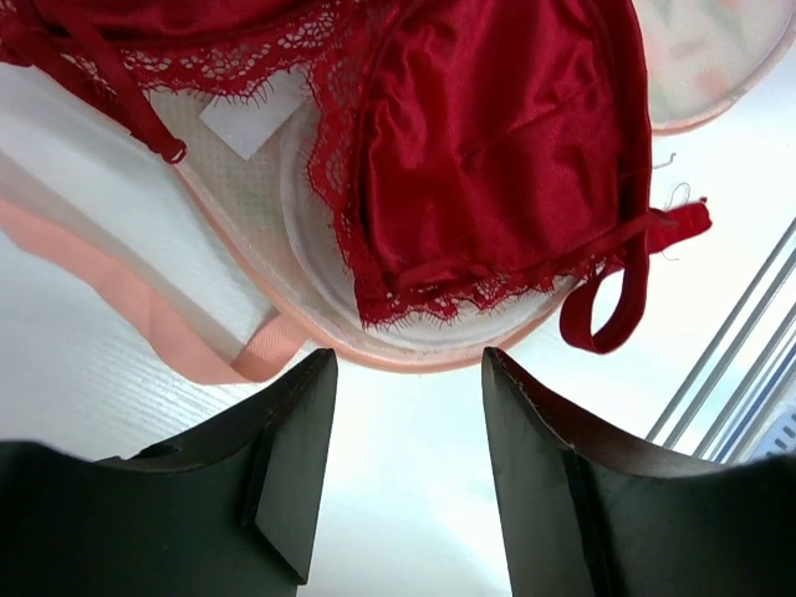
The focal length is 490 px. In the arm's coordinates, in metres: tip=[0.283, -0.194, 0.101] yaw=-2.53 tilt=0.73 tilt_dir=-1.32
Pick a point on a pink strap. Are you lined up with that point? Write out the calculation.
Pink strap: at (277, 341)
Going straight down, the gripper lands at: (373, 324)
Offset right in the image: about -0.036 m
Offset up in the image: about -0.015 m
Image right, in the arm's axes = (cos(yaw), sin(yaw)) = (cos(-2.53), sin(-2.53)) = (-0.819, -0.574)
Image up, in the arm's axes = (-sin(yaw), cos(yaw)) = (0.574, -0.819)
Move = offset right * image right + offset up * image up = -0.036 * (-0.819, -0.574) + (-0.015) * (0.574, -0.819) = (0.021, 0.033) m
New position = tip + move = (0.283, -0.194) + (0.021, 0.033) = (0.304, -0.161) m
Distance to move = sqrt(0.021^2 + 0.033^2) = 0.039 m
Lined up (within 0.02 m)? 0.039 >= 0.02, so no
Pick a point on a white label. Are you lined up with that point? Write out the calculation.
White label: at (246, 124)
Going straight down, the gripper lands at: (373, 324)
Offset right in the image: about -0.044 m
Offset up in the image: about 0.078 m
Image right, in the arm's axes = (cos(yaw), sin(yaw)) = (cos(-2.53), sin(-2.53)) = (-0.819, -0.574)
Image up, in the arm's axes = (-sin(yaw), cos(yaw)) = (0.574, -0.819)
Move = offset right * image right + offset up * image up = -0.044 * (-0.819, -0.574) + 0.078 * (0.574, -0.819) = (0.081, -0.039) m
New position = tip + move = (0.283, -0.194) + (0.081, -0.039) = (0.364, -0.233) m
Distance to move = sqrt(0.081^2 + (-0.039)^2) = 0.090 m
Lined up (within 0.02 m)? 0.090 >= 0.02, so no
